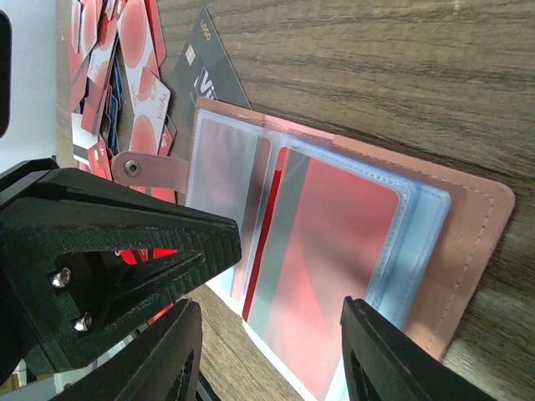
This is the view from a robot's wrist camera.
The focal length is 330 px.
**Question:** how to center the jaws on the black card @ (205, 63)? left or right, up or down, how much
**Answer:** 3.9 centimeters left and 6.4 centimeters up

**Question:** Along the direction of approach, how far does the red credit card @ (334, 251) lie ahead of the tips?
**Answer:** 2.3 centimeters

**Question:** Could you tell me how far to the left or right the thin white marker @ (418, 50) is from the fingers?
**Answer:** no thin white marker in view

